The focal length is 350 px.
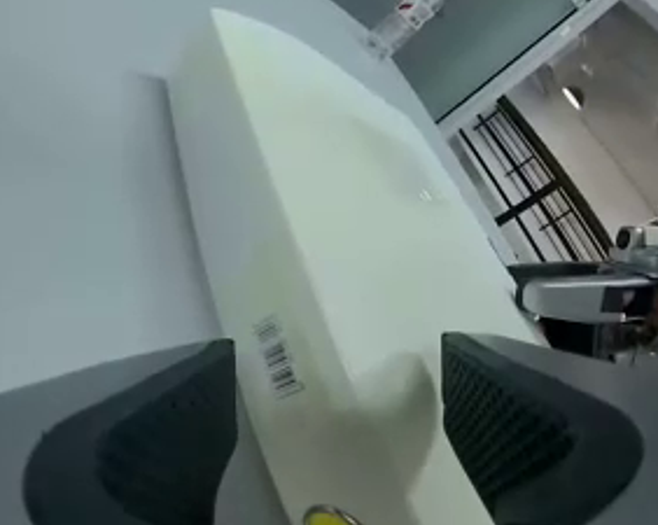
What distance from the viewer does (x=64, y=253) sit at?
9.7 cm

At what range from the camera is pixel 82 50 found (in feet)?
0.403

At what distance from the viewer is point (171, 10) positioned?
0.184 meters

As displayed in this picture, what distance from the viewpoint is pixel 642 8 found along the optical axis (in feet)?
3.845

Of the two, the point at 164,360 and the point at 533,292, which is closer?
the point at 164,360

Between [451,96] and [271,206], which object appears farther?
[451,96]

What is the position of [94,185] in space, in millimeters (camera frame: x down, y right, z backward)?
(-24, -85, -112)

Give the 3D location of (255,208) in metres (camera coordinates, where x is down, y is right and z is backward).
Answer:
(-0.016, -0.023, -0.107)

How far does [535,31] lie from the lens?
1403mm

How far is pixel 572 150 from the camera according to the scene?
4.035m

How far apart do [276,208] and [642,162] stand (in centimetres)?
521.1

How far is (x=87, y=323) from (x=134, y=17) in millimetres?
173

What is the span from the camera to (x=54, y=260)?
94 millimetres

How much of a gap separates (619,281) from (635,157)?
5.014m

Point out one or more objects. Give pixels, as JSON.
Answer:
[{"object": "barcode label", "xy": [276, 360]}]

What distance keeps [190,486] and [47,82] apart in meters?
0.146

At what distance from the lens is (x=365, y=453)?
3.56 inches

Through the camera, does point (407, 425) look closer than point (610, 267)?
Yes
